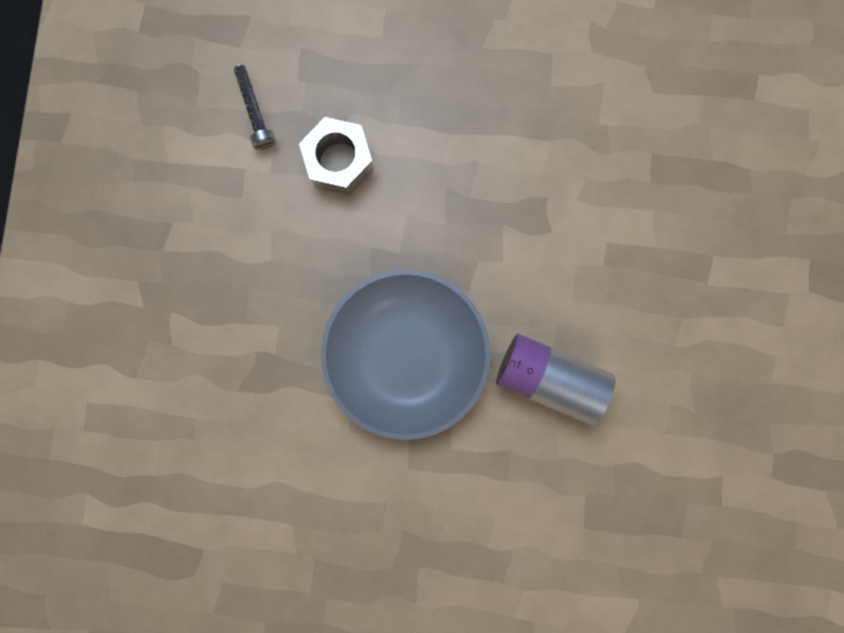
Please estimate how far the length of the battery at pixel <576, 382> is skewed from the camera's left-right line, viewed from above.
Approx. 23°
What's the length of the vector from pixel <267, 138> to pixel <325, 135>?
Approx. 36 millimetres
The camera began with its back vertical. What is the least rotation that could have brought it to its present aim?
Approx. 86°
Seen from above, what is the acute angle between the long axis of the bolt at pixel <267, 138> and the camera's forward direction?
Approx. 17°
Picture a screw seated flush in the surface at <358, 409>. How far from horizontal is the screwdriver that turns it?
Approx. 40°
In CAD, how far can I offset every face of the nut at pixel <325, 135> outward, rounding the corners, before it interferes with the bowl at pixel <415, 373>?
Approx. 56 millimetres
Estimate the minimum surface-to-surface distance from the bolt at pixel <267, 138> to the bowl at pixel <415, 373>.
Approx. 106 millimetres
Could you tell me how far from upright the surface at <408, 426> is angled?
Approx. 40°
